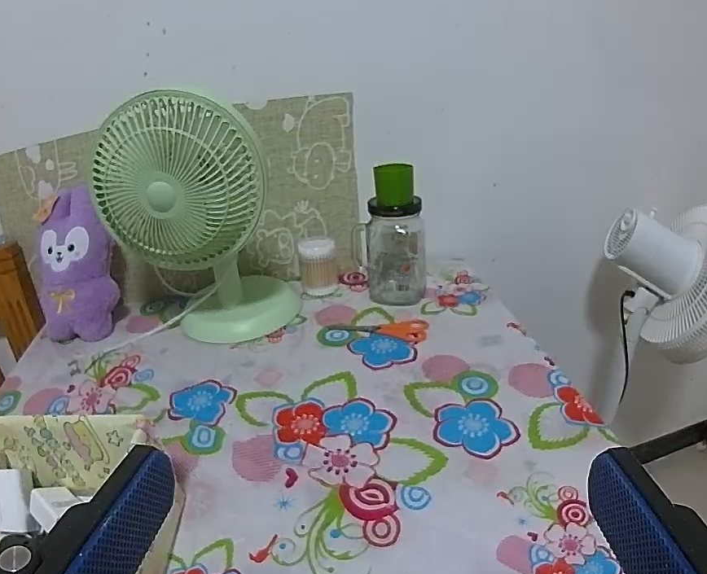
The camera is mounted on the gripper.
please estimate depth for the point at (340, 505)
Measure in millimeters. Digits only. 381
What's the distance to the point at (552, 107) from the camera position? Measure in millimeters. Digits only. 746
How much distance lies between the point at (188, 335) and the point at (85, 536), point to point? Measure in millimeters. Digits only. 612
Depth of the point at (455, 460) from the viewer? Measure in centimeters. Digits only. 41.4
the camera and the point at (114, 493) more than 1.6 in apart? Yes.
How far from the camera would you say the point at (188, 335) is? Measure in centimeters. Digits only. 65.8
